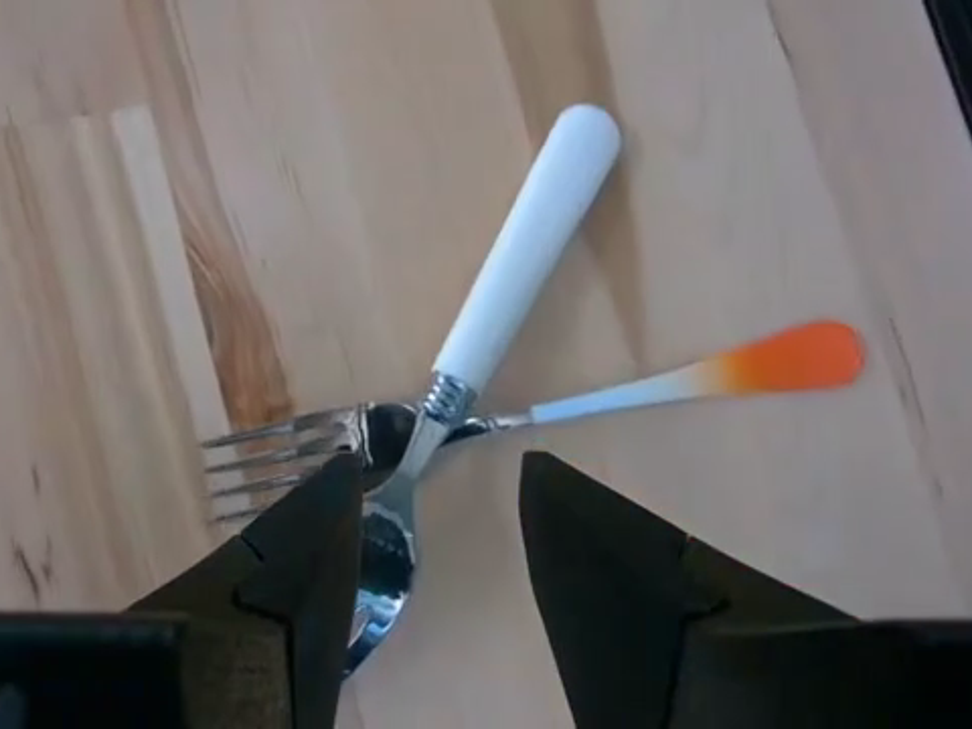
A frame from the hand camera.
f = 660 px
**how much to move the arm left or right and up or down so it lines up with the white-handled spoon at column 519, row 256
(Unit: centimetres) Just the number. Count right and up as positive.**
[2, 3]

**Along the gripper's pointing direction, how far is the fingertip plane from the white-handled spoon at column 519, row 256, in centimetres? Just the number.**
6

